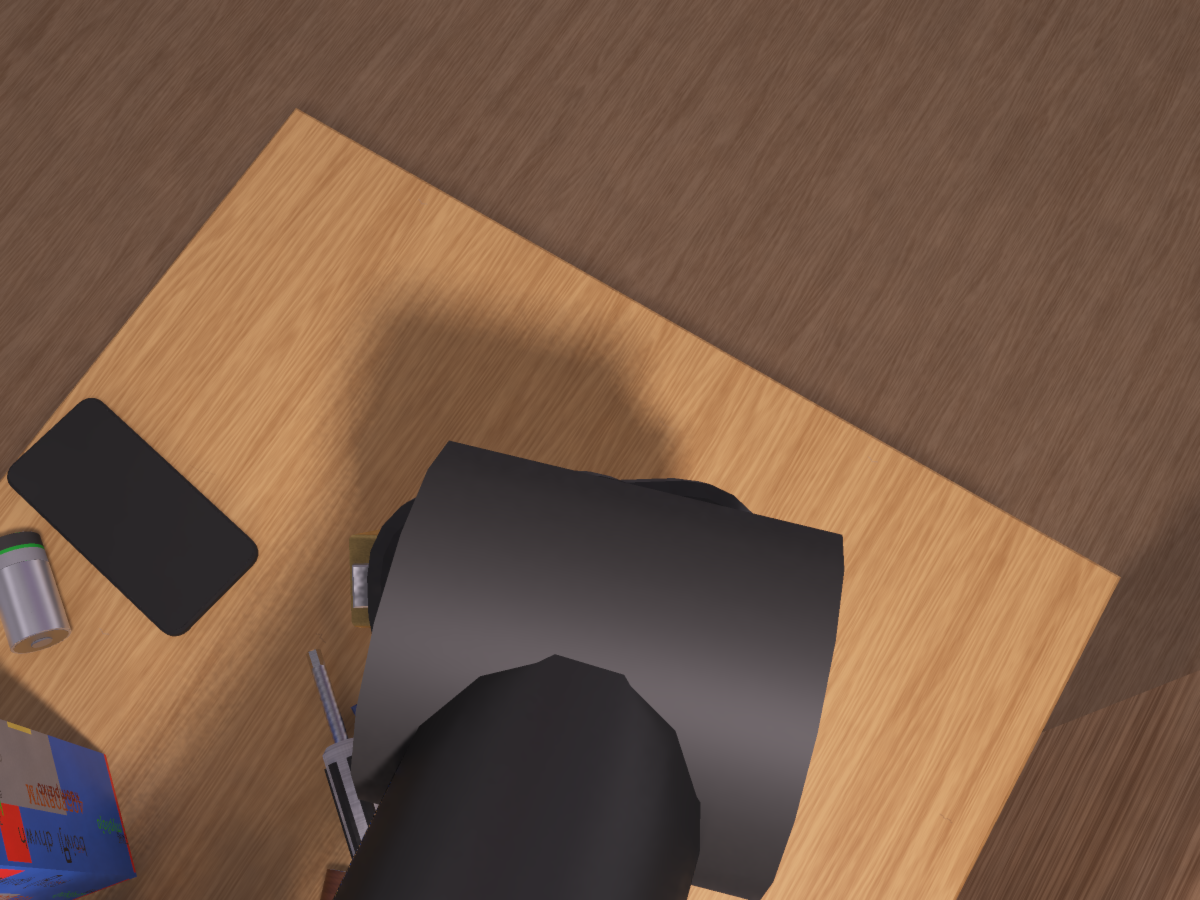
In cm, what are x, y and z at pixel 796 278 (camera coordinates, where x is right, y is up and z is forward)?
(27.0, 23.6, 192.0)

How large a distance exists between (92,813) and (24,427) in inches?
48.91

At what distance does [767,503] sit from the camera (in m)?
0.829

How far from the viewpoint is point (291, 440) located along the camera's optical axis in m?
0.838

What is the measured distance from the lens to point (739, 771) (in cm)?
21.2

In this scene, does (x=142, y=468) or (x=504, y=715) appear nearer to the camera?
(x=504, y=715)

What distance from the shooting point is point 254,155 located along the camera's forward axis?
1.969 metres

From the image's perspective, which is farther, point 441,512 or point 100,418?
point 100,418

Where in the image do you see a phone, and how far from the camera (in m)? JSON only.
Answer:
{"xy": [133, 516], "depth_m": 0.813}

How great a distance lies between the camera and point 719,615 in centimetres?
21.5

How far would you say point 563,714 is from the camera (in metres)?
0.205

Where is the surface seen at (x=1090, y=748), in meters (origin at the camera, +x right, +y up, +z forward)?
(0.364, -0.221, 1.036)

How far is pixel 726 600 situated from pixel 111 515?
0.669 meters

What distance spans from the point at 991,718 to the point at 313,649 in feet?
1.260

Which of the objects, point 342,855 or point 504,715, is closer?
point 504,715

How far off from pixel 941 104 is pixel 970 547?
52.71 inches

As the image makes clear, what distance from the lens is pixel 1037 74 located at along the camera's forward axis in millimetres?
2028

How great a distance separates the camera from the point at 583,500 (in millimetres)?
229
